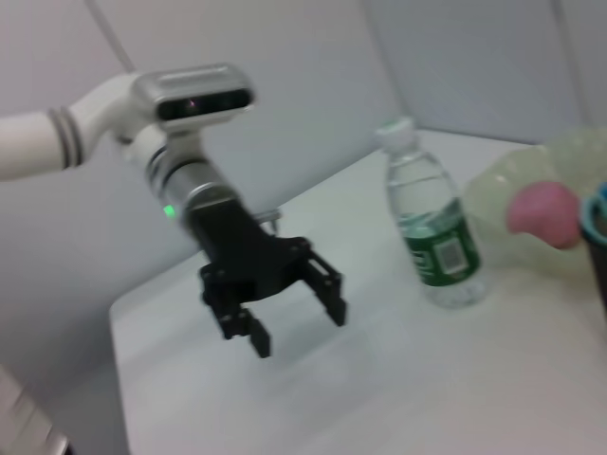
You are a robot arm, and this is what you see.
the bottle at (432,232) length estimate: 179 millimetres
width across the bottle at (432,232): 59 millimetres
distance the bottle at (432,232) to the peach at (545,211): 110 millimetres
